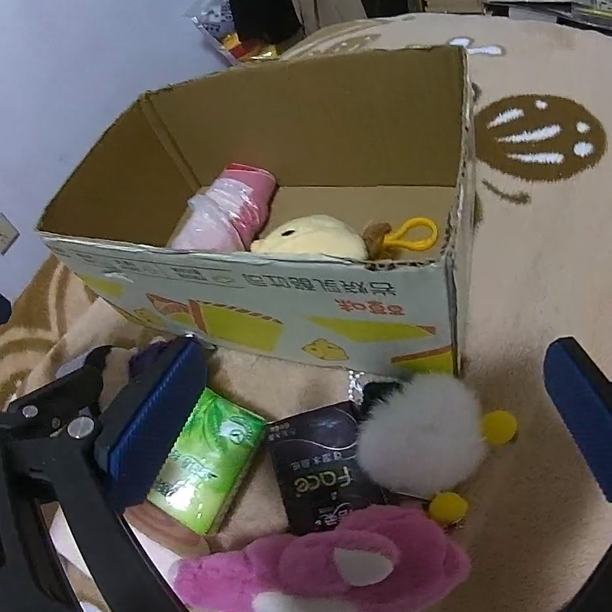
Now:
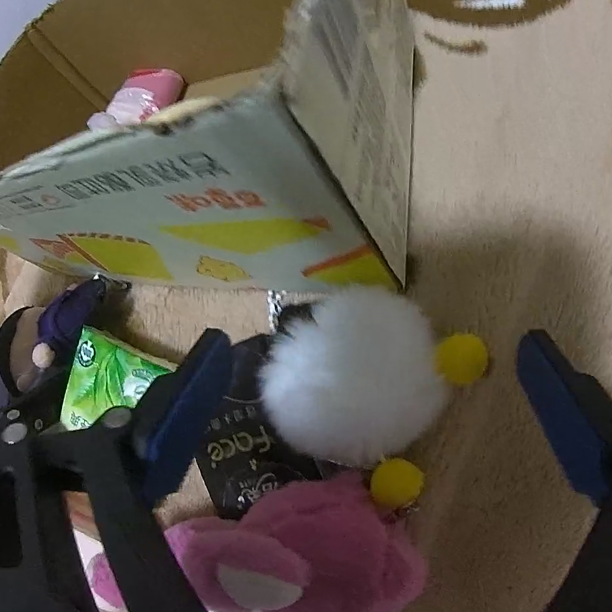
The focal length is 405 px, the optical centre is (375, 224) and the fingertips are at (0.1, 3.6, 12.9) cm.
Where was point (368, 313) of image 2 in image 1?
[441, 392]
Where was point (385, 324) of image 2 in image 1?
[452, 400]
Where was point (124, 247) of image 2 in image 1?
[252, 321]
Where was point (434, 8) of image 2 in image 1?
[492, 158]
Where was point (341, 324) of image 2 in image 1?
[424, 398]
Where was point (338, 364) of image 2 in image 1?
[420, 424]
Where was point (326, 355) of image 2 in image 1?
[412, 418]
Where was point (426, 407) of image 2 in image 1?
[471, 459]
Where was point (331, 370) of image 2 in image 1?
[414, 428]
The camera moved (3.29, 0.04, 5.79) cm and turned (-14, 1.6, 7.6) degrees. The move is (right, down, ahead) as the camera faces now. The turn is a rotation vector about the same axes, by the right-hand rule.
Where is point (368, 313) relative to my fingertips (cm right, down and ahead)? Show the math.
Match in image 1: (441, 392)
Lens distortion: too large to triangulate
Depth by eye ~ 11.6 cm
Right of the camera = (x - centre x) * depth / focal length = (368 - 375) * 11.6 / 405 = -0.2 cm
Down from the camera = (y - centre y) * depth / focal length = (313 - 224) * 11.6 / 405 = 2.5 cm
From the fingertips = (right, down, depth) - fingertips = (-0.2, 2.5, 11.6) - (0.1, 3.6, 12.9) = (-0.3, -1.1, -1.3) cm
Between the fingers? maybe
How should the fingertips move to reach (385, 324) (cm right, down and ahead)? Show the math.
Match in image 1: (452, 400)
Lens distortion: too large to triangulate
Depth by eye ~ 11.4 cm
Right of the camera = (x - centre x) * depth / focal length = (385 - 375) * 11.4 / 405 = 0.3 cm
Down from the camera = (y - centre y) * depth / focal length = (324 - 224) * 11.4 / 405 = 2.8 cm
From the fingertips = (right, down, depth) - fingertips = (0.3, 2.8, 11.4) - (0.1, 3.6, 12.9) = (0.2, -0.8, -1.5) cm
Between the fingers? maybe
